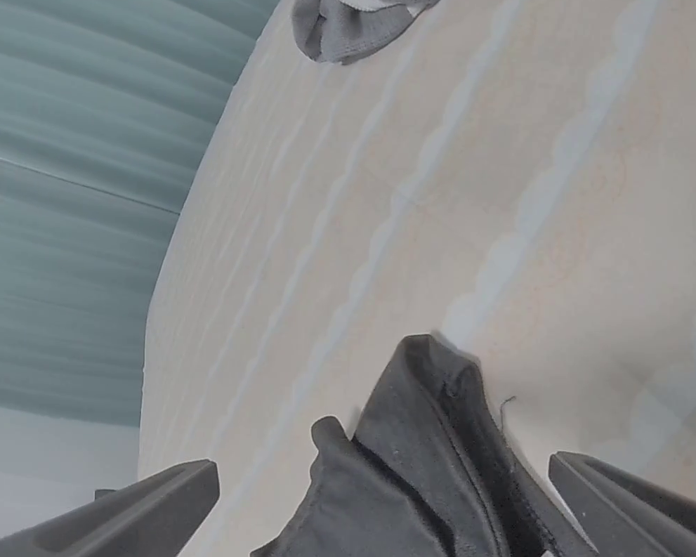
From the lens, the spot at (351, 224) is about 23.6 cm away.
From the lens, the spot at (180, 186) is about 147.6 cm away.
From the lens, the spot at (430, 10) is about 22.4 cm away.
From the lens, the spot at (635, 357) is about 8.9 cm away.
From the lens, the spot at (136, 246) is about 156.7 cm away.
From the lens, the spot at (410, 521) is about 13.2 cm away.
distance from the spot at (410, 521) to the spot at (351, 224) is roughly 17.2 cm
The z-distance from the camera to the spot at (88, 111) is 118.8 cm.
